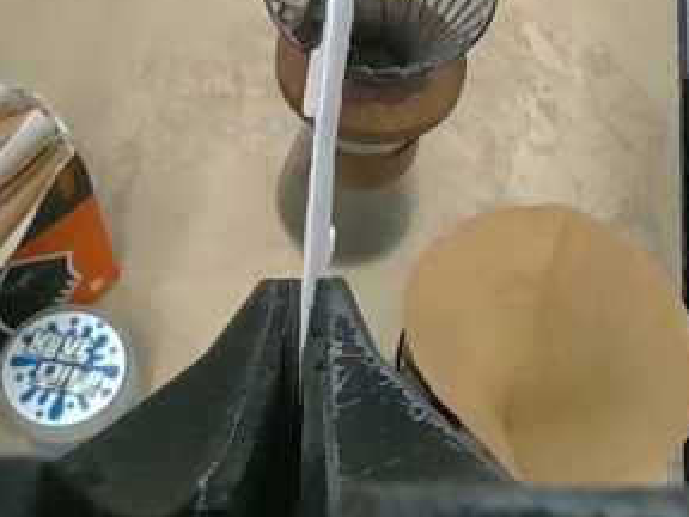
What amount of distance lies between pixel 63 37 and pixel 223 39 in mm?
112

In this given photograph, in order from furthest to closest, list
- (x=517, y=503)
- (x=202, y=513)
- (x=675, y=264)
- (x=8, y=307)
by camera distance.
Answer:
1. (x=675, y=264)
2. (x=8, y=307)
3. (x=202, y=513)
4. (x=517, y=503)

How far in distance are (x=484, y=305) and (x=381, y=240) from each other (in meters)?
0.23

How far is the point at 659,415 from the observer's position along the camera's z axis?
0.32 m

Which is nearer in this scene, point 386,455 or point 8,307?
point 386,455

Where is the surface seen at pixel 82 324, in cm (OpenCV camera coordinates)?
(-13.0, 3.2, 47.1)

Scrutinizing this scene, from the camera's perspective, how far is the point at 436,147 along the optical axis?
24.75 inches

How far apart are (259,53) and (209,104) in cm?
5.7

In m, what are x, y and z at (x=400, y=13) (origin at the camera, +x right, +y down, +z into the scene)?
(0.030, -0.129, 0.479)

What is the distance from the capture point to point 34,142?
449 millimetres

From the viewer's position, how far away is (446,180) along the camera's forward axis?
616 millimetres

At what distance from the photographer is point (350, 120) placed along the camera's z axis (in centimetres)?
45.4

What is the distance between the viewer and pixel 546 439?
1.196ft

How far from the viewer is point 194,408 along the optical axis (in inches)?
3.68

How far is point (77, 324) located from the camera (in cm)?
47.1

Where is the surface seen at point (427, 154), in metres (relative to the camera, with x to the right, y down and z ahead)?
(0.056, -0.071, 0.624)

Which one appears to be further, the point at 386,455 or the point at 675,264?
the point at 675,264

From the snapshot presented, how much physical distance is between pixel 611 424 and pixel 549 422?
3.7cm

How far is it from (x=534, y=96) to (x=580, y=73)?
1.79 inches

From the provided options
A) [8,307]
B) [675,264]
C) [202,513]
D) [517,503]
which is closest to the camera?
[517,503]

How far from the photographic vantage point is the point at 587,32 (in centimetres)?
69.1

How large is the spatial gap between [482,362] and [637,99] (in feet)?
1.18
